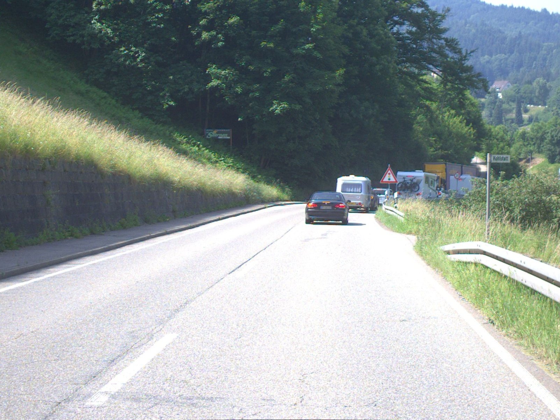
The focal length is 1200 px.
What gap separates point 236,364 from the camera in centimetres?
1044

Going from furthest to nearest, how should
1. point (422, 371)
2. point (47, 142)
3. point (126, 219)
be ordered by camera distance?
point (126, 219), point (47, 142), point (422, 371)

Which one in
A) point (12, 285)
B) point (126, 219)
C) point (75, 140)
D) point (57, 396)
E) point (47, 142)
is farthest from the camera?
point (126, 219)

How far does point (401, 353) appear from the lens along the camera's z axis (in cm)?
1115

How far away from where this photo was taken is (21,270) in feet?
67.1

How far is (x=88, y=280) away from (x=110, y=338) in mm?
7305

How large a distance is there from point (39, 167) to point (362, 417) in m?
21.1

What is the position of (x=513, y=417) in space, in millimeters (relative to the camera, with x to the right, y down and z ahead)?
(1596, 1410, 8206)

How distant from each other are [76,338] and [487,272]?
7.09 meters

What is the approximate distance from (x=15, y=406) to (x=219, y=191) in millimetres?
54001

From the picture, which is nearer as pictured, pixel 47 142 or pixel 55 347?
pixel 55 347

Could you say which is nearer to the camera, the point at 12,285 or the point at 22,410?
the point at 22,410

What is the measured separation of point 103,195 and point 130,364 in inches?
973

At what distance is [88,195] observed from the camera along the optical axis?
107ft

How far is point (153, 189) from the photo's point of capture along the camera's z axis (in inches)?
1714

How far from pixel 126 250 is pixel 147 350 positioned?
17770mm

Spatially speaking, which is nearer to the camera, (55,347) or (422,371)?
(422,371)

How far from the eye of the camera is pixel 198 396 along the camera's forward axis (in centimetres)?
887

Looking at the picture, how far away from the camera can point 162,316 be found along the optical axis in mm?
14208

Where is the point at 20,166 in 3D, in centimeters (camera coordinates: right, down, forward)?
(-572, -96, 2644)

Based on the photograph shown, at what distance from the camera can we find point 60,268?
879 inches

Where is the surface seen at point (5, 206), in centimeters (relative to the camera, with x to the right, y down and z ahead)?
(-568, -7, 2487)

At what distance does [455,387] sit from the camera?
9.30m
